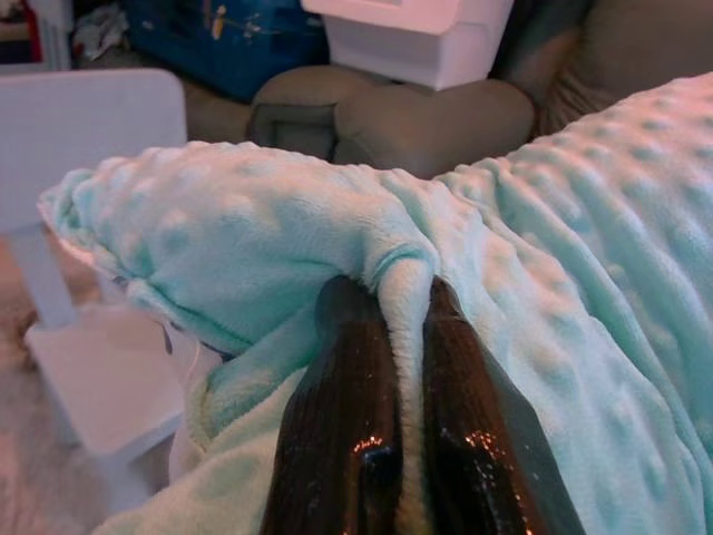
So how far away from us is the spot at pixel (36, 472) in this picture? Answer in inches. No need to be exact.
33 in.
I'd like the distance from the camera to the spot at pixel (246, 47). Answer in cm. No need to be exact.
101 cm.
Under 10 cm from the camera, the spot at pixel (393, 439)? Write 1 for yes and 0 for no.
1
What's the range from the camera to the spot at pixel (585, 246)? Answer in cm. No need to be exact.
15 cm.
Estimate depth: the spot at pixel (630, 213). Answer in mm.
150 mm.
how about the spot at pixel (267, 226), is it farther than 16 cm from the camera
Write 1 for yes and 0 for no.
0
